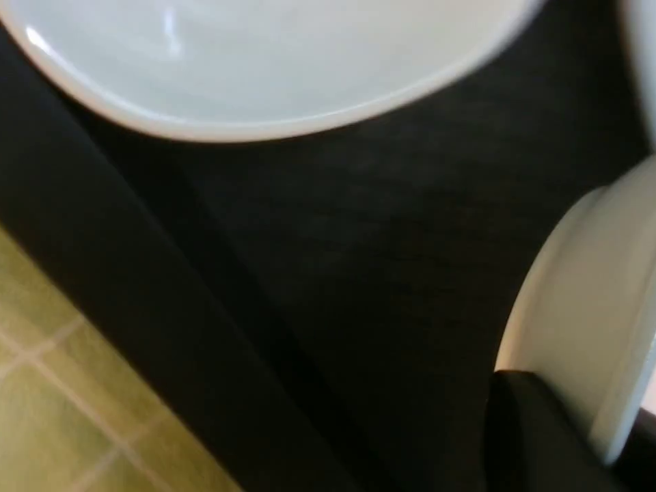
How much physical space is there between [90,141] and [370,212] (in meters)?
0.079

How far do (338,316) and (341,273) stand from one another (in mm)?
13

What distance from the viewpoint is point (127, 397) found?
0.170 m

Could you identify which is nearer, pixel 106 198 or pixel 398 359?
pixel 106 198

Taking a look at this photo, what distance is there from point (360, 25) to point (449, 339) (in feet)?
0.335

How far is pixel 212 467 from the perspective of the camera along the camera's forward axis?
0.187 meters

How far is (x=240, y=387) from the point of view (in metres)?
0.161

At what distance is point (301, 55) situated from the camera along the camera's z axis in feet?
0.491

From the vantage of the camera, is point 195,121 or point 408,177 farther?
point 408,177

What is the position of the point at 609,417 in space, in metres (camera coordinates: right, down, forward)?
(0.041, 0.025, 0.090)

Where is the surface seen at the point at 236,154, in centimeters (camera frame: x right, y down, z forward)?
(-2.4, -2.4, 15.9)

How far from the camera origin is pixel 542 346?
4.37 inches

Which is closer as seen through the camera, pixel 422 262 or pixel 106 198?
pixel 106 198

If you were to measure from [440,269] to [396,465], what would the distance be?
0.229 feet

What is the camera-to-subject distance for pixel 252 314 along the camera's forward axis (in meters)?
0.167

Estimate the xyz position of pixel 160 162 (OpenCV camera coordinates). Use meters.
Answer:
(-0.042, -0.021, 0.153)

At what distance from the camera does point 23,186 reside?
130 mm

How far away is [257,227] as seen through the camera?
0.165m

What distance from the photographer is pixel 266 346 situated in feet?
0.553

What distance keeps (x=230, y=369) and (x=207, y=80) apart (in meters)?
0.072

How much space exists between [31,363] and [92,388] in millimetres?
17
